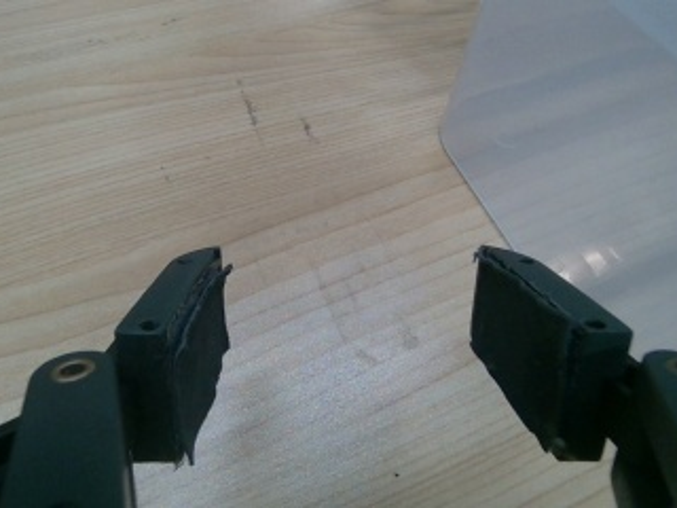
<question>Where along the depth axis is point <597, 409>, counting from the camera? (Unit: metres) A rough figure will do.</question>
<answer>about 0.08 m</answer>
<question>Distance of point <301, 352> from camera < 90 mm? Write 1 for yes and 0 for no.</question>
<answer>0</answer>
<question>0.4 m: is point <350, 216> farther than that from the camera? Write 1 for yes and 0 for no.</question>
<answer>0</answer>
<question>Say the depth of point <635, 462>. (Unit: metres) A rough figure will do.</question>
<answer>about 0.07 m</answer>
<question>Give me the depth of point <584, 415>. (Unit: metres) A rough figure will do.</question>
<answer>about 0.08 m</answer>
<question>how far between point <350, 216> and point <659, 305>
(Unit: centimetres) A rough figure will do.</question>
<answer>about 10 cm</answer>
